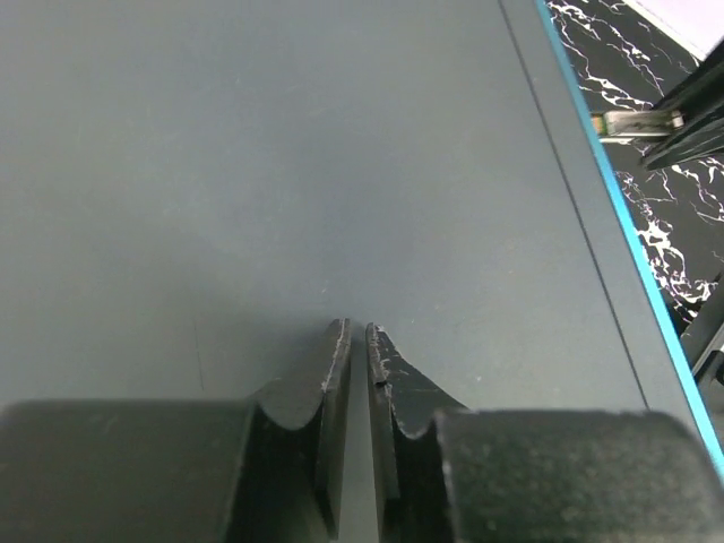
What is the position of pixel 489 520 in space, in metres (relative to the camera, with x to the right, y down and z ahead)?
(0.009, 0.017, 0.031)

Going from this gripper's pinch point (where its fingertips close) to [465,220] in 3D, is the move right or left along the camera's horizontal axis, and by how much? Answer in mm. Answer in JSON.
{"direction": "right", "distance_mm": 41}

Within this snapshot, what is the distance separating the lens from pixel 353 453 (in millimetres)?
147

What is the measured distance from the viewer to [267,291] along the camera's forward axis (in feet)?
0.53

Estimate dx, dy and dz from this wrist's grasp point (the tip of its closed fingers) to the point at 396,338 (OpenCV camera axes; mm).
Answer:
(14, 3, 8)

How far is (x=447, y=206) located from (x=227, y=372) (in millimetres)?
102

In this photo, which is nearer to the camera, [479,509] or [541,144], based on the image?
[479,509]

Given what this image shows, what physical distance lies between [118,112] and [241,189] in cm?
6.2

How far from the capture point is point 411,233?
168mm

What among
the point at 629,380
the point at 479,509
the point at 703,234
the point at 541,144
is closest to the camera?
the point at 479,509

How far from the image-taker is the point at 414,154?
17.6cm

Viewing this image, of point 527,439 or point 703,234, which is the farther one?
point 703,234

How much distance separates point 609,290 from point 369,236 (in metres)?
0.09

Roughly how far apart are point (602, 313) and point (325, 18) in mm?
167

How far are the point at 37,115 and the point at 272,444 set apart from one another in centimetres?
19.7

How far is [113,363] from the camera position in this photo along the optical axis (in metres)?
0.15

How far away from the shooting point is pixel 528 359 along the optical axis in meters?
0.16

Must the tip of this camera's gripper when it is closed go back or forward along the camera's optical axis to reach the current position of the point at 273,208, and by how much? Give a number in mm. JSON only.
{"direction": "forward", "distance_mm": 19}

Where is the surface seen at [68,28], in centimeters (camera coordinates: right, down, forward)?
(-12.6, -10.5, 18.6)

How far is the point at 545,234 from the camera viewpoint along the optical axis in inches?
6.67

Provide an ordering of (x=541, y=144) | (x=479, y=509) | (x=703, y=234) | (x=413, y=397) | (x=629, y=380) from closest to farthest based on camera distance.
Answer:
(x=479, y=509)
(x=413, y=397)
(x=629, y=380)
(x=541, y=144)
(x=703, y=234)

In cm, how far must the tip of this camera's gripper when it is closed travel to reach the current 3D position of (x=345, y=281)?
2.2

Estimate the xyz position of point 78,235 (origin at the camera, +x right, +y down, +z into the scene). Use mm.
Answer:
(-106, -15, 163)

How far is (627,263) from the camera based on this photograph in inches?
6.59

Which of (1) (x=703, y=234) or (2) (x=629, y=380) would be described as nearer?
(2) (x=629, y=380)

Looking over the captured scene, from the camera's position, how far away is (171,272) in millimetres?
161
